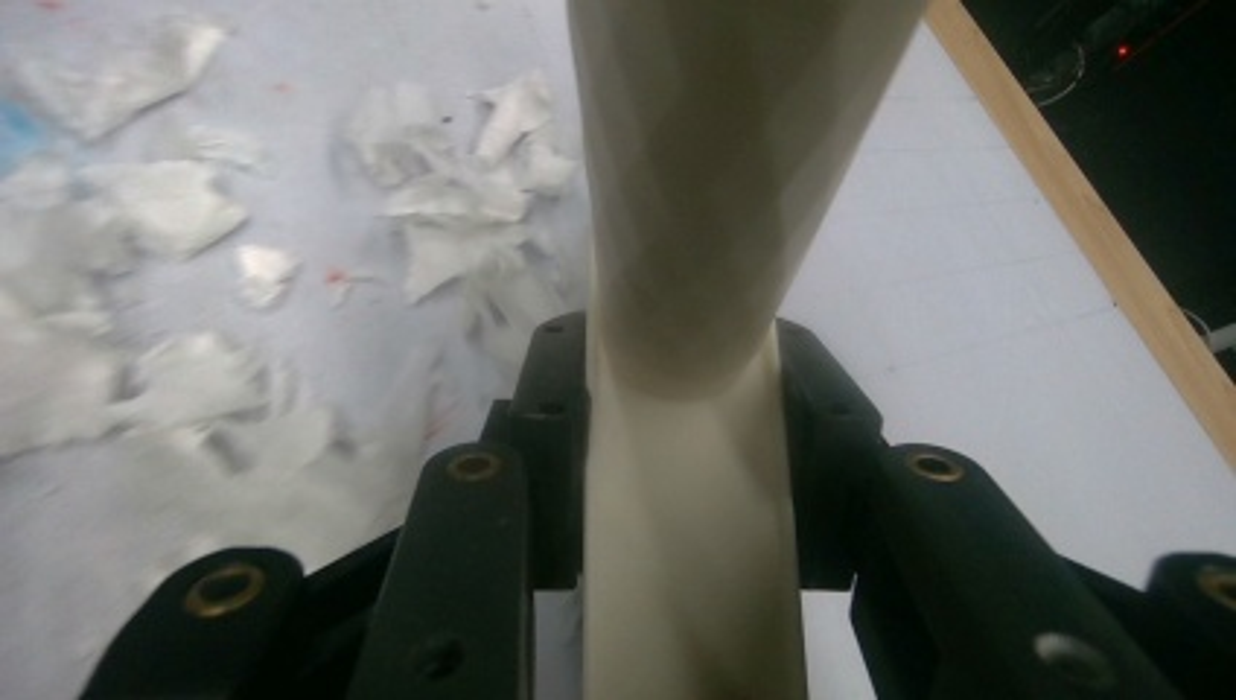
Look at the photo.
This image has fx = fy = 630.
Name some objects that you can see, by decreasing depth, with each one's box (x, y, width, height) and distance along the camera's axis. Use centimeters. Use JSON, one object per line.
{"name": "crumpled white tissue", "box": [475, 70, 76, 96], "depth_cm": 20.0}
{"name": "crumpled white tissue", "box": [513, 125, 64, 70], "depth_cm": 19.1}
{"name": "crumpled white tissue", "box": [344, 85, 108, 102], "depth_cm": 17.7}
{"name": "crumpled white tissue", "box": [382, 175, 149, 53], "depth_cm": 17.2}
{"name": "crumpled white tissue", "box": [464, 257, 102, 128], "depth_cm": 16.7}
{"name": "crumpled white tissue", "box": [402, 225, 126, 78], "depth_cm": 16.5}
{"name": "crumpled white tissue", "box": [17, 18, 210, 122], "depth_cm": 16.2}
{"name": "crumpled white tissue", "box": [172, 125, 102, 53], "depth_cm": 15.7}
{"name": "crumpled white tissue", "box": [236, 245, 64, 64], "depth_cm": 14.5}
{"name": "crumpled white tissue", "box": [82, 160, 166, 100], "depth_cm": 14.4}
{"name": "crumpled white tissue", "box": [213, 365, 122, 116], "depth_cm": 13.4}
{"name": "crumpled white tissue", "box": [0, 201, 131, 131], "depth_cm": 13.1}
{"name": "crumpled white tissue", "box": [111, 332, 154, 97], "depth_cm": 12.9}
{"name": "crumpled white tissue", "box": [93, 429, 283, 157], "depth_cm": 12.2}
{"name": "crumpled white tissue", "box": [0, 300, 122, 158], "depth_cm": 12.1}

